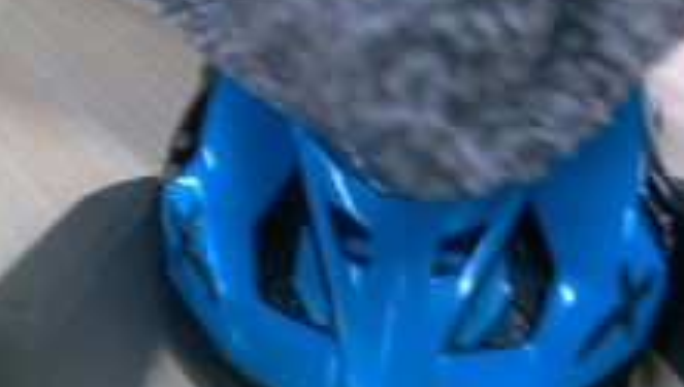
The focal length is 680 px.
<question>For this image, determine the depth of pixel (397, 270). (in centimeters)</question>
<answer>It's about 8.4 centimeters away.</answer>
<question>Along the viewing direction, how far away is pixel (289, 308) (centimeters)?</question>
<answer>About 8.5 centimeters from the camera.</answer>
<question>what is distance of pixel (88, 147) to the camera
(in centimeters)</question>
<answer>Roughly 12.2 centimeters.</answer>
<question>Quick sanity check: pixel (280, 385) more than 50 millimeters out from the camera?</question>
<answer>Yes.</answer>
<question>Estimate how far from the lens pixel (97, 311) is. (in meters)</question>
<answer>Depth: 0.067 meters.</answer>
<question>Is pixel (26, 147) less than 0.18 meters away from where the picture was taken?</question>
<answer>Yes.</answer>
